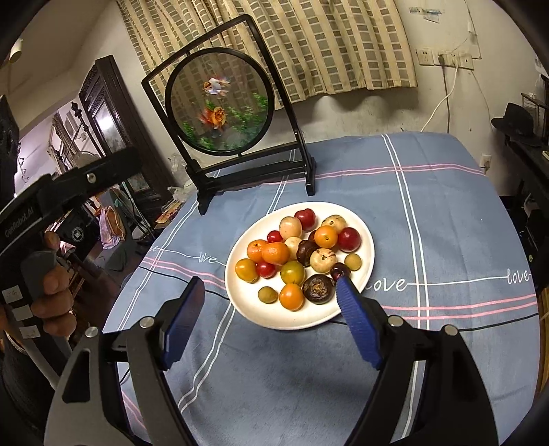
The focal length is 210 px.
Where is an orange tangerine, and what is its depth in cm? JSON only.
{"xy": [275, 253], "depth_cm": 32.3}
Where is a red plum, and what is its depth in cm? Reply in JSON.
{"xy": [306, 216], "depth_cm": 38.7}
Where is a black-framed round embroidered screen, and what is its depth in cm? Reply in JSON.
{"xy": [220, 100], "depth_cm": 44.1}
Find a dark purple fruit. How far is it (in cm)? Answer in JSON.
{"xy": [318, 289], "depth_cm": 28.2}
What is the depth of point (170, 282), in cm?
44.3
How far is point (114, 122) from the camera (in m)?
1.16
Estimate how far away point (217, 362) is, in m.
0.28
